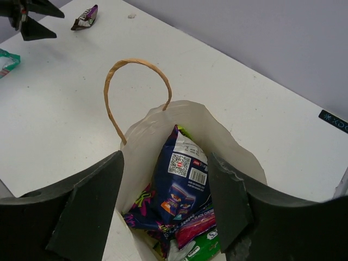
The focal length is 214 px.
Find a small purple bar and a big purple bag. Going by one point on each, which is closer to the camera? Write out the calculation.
Small purple bar: pixel (84, 18), depth ≈ 75.3 cm
Big purple bag: pixel (179, 180), depth ≈ 33.0 cm
Compare the depths: 33.0 < 75.3
Closer: big purple bag
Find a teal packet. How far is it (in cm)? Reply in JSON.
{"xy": [8, 60], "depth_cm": 68.0}
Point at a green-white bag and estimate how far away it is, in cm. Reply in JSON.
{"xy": [201, 247], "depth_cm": 34.3}
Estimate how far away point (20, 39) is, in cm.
75.6
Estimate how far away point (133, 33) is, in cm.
75.3
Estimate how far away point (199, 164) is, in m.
0.349
